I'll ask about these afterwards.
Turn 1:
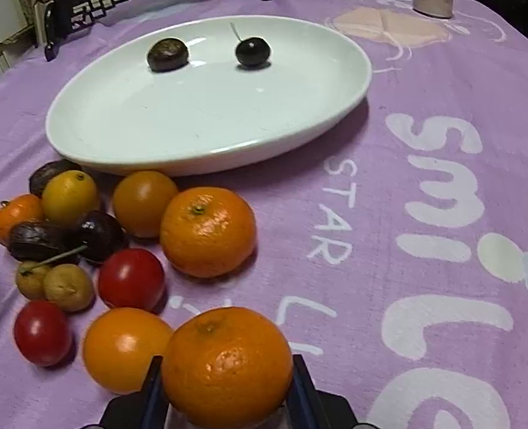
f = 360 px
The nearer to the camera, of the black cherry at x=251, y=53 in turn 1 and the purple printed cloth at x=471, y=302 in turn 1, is the purple printed cloth.
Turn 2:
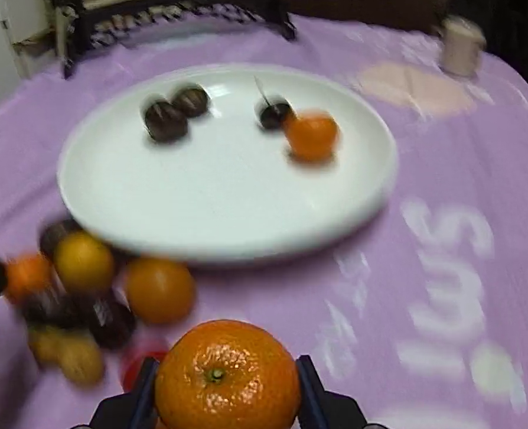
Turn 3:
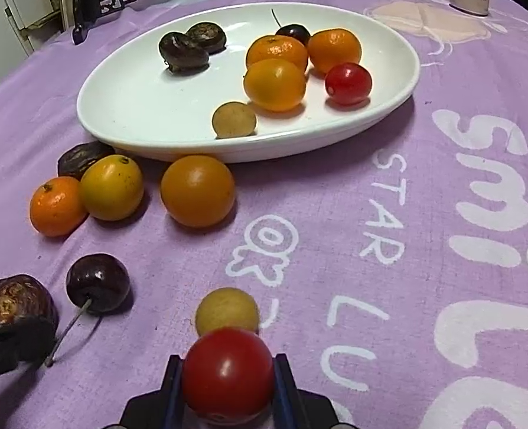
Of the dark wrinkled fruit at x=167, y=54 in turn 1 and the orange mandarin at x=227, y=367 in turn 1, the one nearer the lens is the orange mandarin.
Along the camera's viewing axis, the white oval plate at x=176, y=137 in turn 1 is 24 centimeters out.
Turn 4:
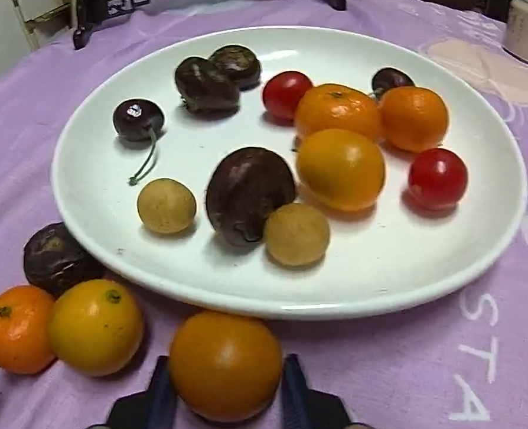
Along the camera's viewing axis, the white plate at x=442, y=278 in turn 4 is 11 centimeters out.
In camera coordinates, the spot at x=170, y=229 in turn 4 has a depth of 15 centimeters.
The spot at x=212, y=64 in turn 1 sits 33 centimeters from the camera.
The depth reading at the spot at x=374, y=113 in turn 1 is 26 centimeters.
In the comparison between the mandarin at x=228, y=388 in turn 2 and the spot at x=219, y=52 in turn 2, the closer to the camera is the mandarin at x=228, y=388 in turn 2.
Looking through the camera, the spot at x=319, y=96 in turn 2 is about 33 centimeters away.
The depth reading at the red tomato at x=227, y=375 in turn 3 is 9 centimeters.
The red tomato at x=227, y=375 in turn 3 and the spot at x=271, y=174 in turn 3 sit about 13 centimeters from each other.
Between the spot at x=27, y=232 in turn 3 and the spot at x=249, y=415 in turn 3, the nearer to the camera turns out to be the spot at x=249, y=415 in turn 3.
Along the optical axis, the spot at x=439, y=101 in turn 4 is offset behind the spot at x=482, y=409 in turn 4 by 7 centimeters.
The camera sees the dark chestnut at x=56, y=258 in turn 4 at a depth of 14 centimeters.
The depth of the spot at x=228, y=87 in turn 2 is 36 centimeters.
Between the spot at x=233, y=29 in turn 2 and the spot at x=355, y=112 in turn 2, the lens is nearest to the spot at x=355, y=112 in turn 2.
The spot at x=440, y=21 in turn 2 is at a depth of 100 centimeters.
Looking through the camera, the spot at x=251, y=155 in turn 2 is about 29 centimeters away.
